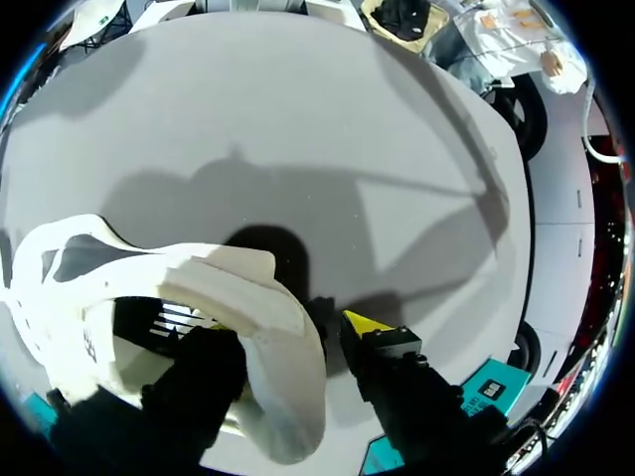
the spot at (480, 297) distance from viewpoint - 26 centimeters
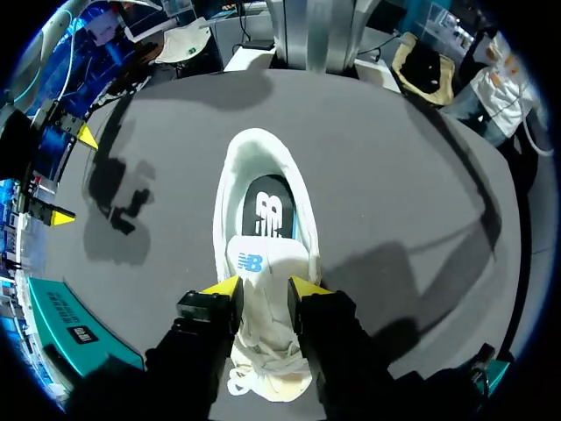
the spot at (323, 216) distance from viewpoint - 23 centimeters
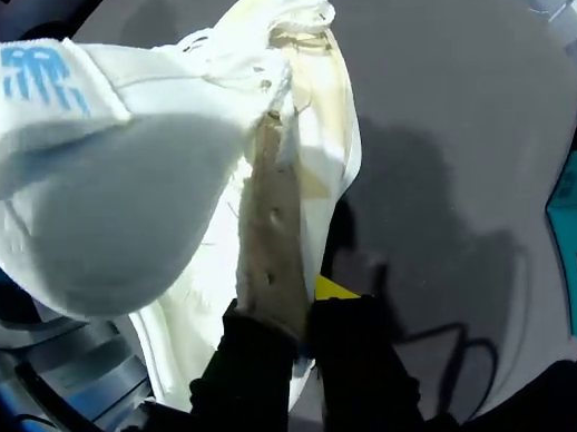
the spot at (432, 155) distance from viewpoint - 20 centimeters
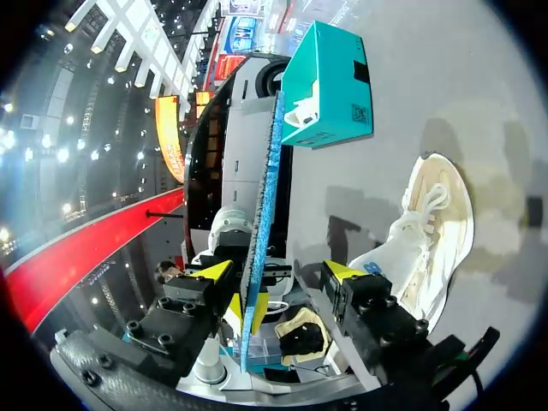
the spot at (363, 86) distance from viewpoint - 33 centimeters
